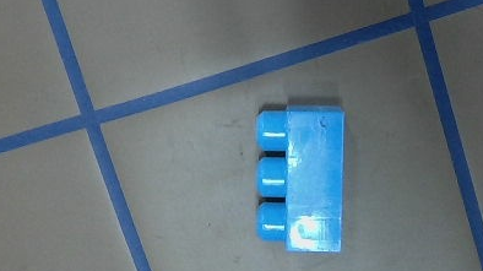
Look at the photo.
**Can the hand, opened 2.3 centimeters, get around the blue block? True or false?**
False.

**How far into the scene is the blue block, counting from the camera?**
37.2 centimeters.

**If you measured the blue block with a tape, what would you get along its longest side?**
9.6 centimeters.

